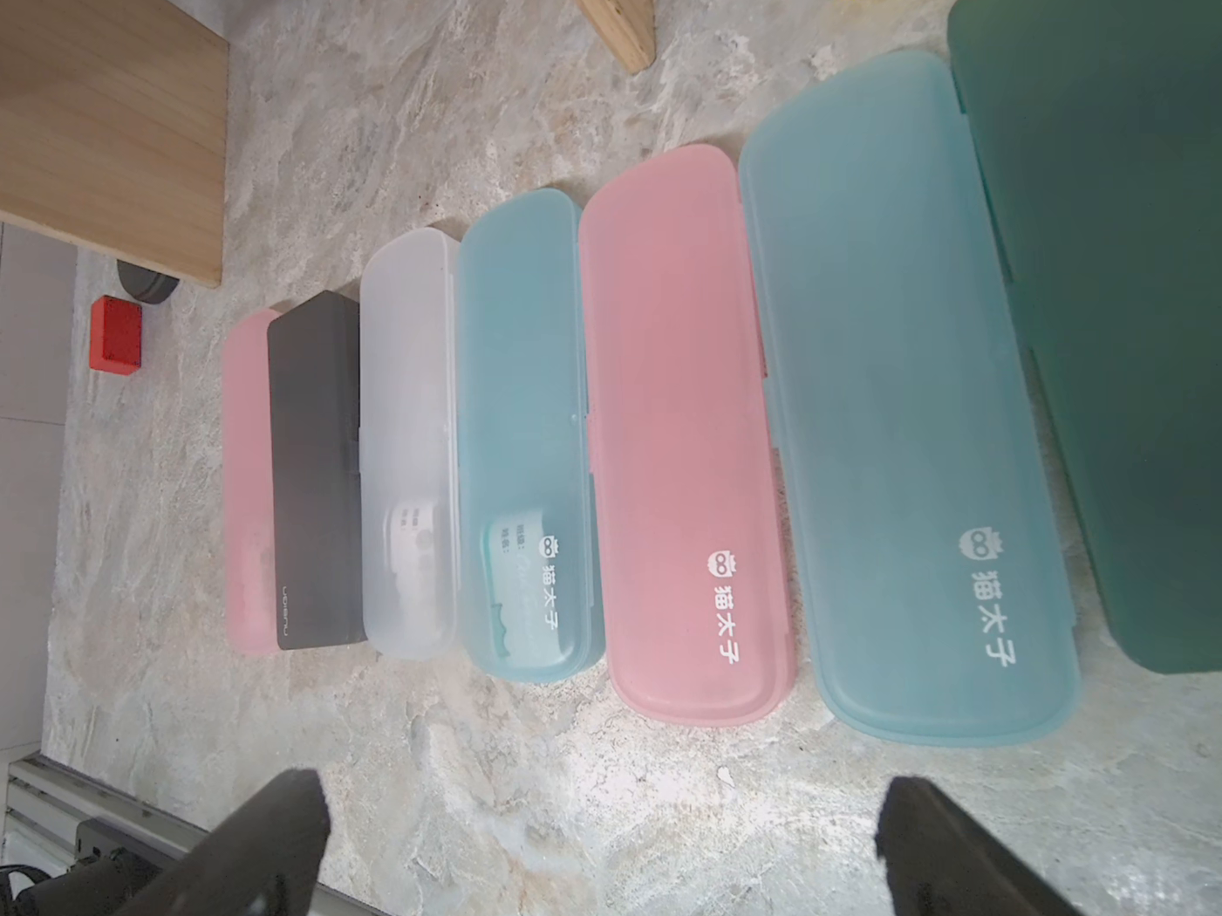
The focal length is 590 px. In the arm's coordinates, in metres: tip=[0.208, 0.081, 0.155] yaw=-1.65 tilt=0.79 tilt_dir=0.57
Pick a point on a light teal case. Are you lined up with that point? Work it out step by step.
Light teal case: at (529, 610)
Going straight down, the gripper lands at: (812, 656)
Gap right in the image ≈ -0.123 m
Gap up in the image ≈ 0.010 m
Image right, in the arm's axes = (cos(yaw), sin(yaw)) = (cos(-1.65), sin(-1.65)) = (-0.079, -0.997)
Image up, in the arm's axes = (-sin(yaw), cos(yaw)) = (0.997, -0.079)
Move = gap right · image right + gap up · image up = -0.123 · (-0.079, -0.997) + 0.010 · (0.997, -0.079) = (0.020, 0.122) m
New position = tip + move = (0.208, 0.081) + (0.020, 0.122) = (0.228, 0.203) m
Length of the move = √(0.020² + 0.122²) = 0.124 m
Lined up (within 0.02 m)? 0.124 ≥ 0.02, so no
